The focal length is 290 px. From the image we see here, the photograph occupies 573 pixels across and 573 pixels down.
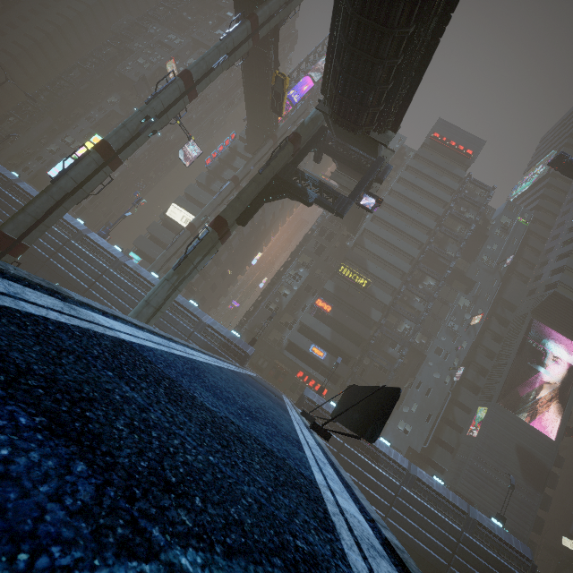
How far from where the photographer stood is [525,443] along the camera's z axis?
37.1 meters

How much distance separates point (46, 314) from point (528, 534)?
52678 millimetres

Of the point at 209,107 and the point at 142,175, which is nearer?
the point at 142,175

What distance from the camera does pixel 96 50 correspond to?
58219 mm

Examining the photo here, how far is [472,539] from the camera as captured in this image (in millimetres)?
24422

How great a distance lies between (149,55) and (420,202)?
60.4 metres

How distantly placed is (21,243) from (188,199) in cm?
3217

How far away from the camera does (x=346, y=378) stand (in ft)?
128

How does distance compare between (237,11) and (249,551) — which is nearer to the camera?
(249,551)

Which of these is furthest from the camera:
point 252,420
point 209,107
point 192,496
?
point 209,107

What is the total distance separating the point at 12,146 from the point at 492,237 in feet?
282

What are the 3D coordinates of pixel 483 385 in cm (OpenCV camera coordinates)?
(2887, 1454, 4209)

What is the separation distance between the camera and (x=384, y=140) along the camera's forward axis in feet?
61.8

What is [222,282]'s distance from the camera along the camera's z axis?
5356 cm

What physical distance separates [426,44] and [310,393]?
27.2 m

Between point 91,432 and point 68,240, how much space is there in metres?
39.3

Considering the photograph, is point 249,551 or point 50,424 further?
point 249,551

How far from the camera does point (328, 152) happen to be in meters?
25.7

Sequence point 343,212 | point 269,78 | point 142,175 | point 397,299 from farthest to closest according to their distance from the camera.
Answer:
point 142,175, point 397,299, point 269,78, point 343,212

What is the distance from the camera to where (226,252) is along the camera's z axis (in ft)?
155

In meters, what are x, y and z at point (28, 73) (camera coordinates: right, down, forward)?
(-58.43, -48.10, 64.81)

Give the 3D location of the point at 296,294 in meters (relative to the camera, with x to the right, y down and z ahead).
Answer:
(1.58, 1.17, 44.06)

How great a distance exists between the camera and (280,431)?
5062 mm
